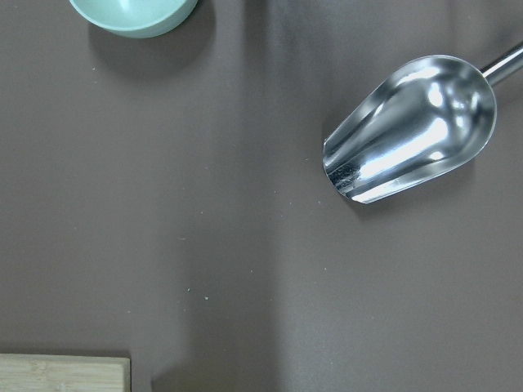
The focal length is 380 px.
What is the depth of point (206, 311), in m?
0.369
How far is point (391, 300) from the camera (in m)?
0.353
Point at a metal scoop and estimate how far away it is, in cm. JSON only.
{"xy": [427, 120], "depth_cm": 33.0}
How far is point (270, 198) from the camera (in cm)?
37.0
